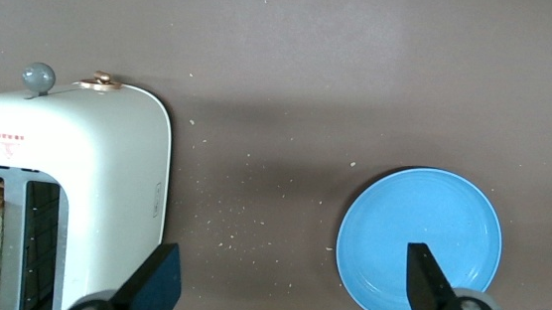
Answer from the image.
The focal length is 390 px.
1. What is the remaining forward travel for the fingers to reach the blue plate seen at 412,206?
29.5 centimetres
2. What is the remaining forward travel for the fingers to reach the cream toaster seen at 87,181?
12.8 centimetres
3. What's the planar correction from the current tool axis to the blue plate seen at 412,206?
right by 12.3 centimetres, down by 8.6 centimetres
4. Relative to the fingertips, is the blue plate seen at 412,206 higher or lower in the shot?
higher
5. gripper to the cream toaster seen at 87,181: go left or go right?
left
